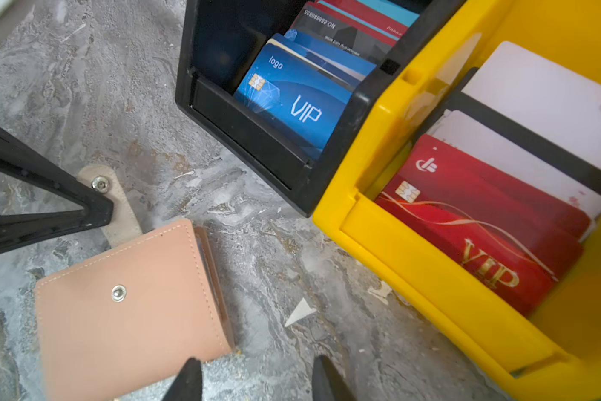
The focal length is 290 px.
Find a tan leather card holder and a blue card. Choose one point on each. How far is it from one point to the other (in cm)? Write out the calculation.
Tan leather card holder: pixel (113, 344), depth ~ 16.6 cm
Blue card: pixel (287, 90), depth ~ 19.8 cm
Difference across the image ~ 18.3 cm
Depth difference = 19.8 - 16.6 = 3.2 cm
Total distance = sqrt(difference across the image**2 + depth difference**2) = sqrt(18.3**2 + 3.2**2) = 18.6 cm
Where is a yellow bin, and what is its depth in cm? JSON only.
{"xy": [590, 12], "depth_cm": 14.6}
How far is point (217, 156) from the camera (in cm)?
21.5
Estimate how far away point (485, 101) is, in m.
0.169
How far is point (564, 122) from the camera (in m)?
0.156
